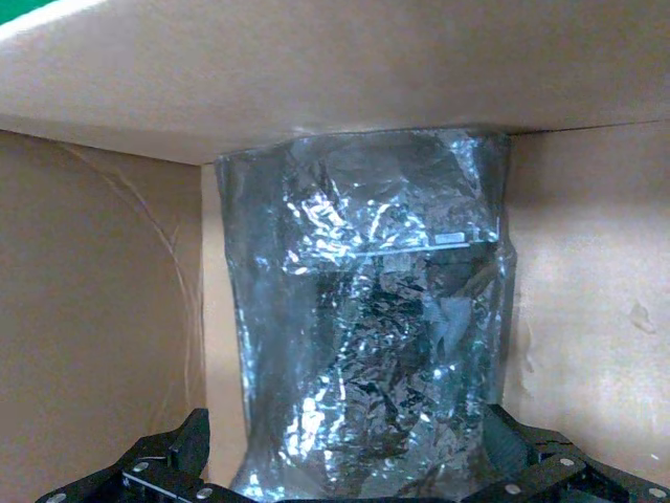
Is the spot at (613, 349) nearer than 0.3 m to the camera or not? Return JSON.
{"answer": true}
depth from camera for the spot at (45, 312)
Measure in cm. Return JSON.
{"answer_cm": 20.3}
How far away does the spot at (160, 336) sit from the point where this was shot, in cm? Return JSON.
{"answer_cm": 26.3}
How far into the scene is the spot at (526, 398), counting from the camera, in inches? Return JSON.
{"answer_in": 7.8}
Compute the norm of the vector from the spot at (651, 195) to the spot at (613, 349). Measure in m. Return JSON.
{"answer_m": 0.069}
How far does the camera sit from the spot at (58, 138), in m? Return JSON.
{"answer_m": 0.206}
